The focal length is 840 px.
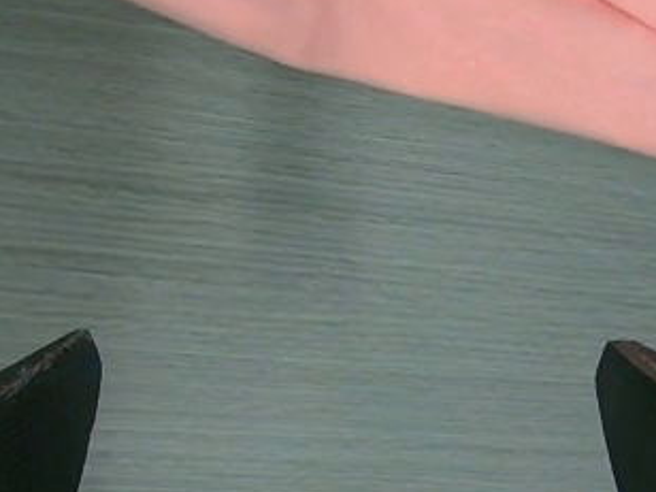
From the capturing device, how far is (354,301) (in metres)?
0.31

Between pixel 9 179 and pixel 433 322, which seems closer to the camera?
pixel 9 179

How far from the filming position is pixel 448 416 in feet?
1.07

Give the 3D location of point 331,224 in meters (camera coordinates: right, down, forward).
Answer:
(0.002, -0.008, 0.307)

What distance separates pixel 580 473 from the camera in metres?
0.34

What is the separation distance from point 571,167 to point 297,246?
0.362ft

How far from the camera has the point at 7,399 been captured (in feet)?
0.37

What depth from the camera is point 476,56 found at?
0.31 meters

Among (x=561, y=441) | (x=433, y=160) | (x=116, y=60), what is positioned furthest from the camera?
(x=561, y=441)

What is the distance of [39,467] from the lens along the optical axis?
0.12 metres

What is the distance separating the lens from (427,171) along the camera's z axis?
0.31m

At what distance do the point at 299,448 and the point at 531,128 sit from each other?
0.492 feet

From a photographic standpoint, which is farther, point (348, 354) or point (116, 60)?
point (348, 354)

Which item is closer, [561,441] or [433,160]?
[433,160]

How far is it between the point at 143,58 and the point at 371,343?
0.13 meters

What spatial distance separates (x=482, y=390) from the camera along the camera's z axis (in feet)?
1.07

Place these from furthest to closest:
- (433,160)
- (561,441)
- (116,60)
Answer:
(561,441) > (433,160) > (116,60)

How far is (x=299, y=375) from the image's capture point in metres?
0.31

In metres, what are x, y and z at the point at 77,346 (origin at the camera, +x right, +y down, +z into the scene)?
(-0.042, 0.017, 0.142)

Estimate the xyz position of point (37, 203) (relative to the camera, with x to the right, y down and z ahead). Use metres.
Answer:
(-0.098, -0.014, 0.290)

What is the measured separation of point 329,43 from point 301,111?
26 mm

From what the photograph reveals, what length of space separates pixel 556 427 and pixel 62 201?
209mm

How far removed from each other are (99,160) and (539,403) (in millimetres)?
192
